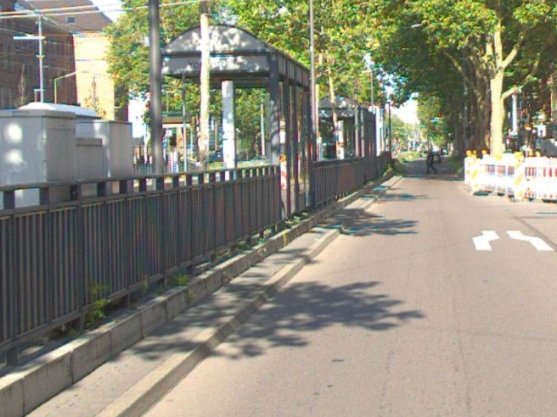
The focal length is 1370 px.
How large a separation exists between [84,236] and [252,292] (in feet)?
15.1

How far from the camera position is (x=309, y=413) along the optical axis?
321 inches

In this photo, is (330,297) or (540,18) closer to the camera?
(330,297)

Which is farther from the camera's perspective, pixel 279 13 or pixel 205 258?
pixel 279 13

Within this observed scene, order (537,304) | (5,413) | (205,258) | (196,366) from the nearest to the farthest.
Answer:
(5,413) < (196,366) < (537,304) < (205,258)

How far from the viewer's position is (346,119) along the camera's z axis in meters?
48.2

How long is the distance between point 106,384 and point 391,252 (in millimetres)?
11914

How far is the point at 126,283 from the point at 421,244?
11860mm

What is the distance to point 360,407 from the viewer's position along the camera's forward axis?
826 cm

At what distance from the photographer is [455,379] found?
9127 millimetres

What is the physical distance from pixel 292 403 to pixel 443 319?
4.03m

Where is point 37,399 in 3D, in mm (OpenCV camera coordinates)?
(-1291, 983, 7719)

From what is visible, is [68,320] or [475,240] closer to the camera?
[68,320]

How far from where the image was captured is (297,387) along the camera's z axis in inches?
355

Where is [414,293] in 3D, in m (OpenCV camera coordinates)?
(1.44, 0.86, 14.50)

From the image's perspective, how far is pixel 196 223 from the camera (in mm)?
13788

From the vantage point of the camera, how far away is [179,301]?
11957mm

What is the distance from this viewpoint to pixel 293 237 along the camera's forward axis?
2151 cm

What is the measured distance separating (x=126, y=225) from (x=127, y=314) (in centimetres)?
75

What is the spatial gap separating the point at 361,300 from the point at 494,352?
3707mm

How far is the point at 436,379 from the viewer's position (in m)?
9.06

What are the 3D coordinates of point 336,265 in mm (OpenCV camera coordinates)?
(764, 712, 18016)

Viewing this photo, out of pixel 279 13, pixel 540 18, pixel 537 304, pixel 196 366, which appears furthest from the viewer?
pixel 540 18
